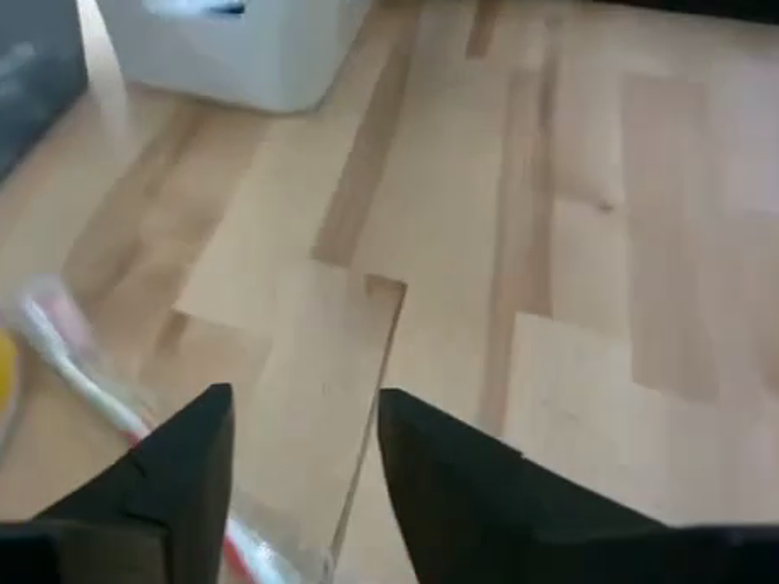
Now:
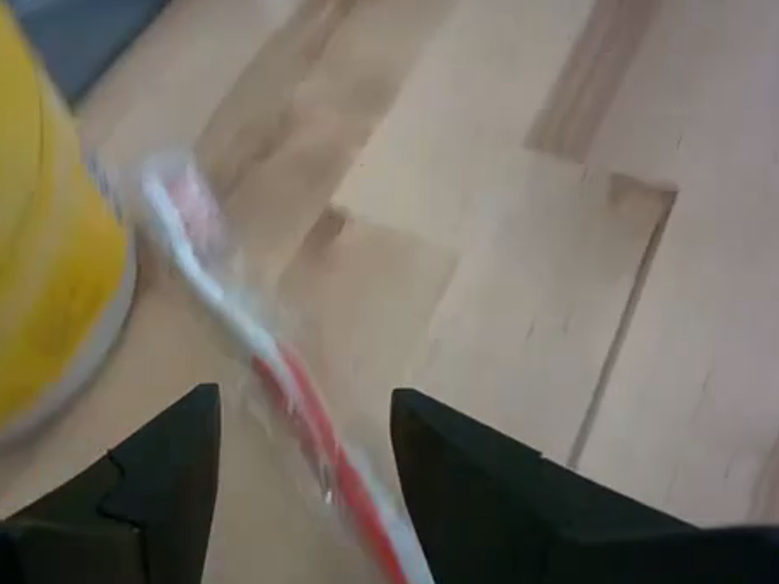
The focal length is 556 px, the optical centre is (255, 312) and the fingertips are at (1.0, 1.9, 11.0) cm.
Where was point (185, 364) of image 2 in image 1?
[68, 445]
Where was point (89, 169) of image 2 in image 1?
out of view
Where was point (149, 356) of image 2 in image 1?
[37, 442]
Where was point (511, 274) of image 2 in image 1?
[307, 351]
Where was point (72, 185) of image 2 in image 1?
out of view
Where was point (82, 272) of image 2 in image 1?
out of view
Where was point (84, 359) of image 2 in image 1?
out of view
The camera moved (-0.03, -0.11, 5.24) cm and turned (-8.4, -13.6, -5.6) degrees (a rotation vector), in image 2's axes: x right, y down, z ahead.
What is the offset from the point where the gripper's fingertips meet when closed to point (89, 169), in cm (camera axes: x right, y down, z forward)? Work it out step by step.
In image 1: out of view, so can't triangulate
Depth by eye ≈ 13.7 cm
Right of the camera = (x − centre x) × depth / focal length = (89 − 255) × 13.7 / 556 = -4.1 cm
Down from the camera = (y − centre y) × depth / focal length = (169 − 312) × 13.7 / 556 = -3.5 cm
Offset = (right, down, depth) − fingertips = (-4.1, -3.5, 13.7) − (1.0, 1.9, 11.0) = (-5.1, -5.4, 2.7) cm
If I closed now, would that point be between the fingertips? no
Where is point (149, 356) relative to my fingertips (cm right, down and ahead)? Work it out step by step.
In image 1: (37, 442)
Lens distortion: small
With the camera's turn undone = (37, 442) rotated by (8.4, 13.6, 5.6) degrees = (175, 339)
Disparity in x = 175 − 149 = 26 px
Pixels from centre = 175 − 255 = -80 px
Depth = (focal length × move right − pixels from centre × move ahead) / disparity = (556 × (-0.03) − (-80) × 5.24) / 26 = (-16.68 − (-419.2)) / 26 = 402.52 / 26 = 15.5 cm
Right of the camera = (x − centre x) × depth / focal length = (149 − 255) × 15.5 / 556 = -3.0 cm
Down from the camera = (y − centre y) × depth / focal length = (356 − 312) × 15.5 / 556 = 1.2 cm
Offset = (right, down, depth) − fingertips = (-3.0, 1.2, 15.5) − (1.0, 1.9, 11.0) = (-4.0, -0.7, 4.5) cm
If I closed now, would that point be between the fingertips? no
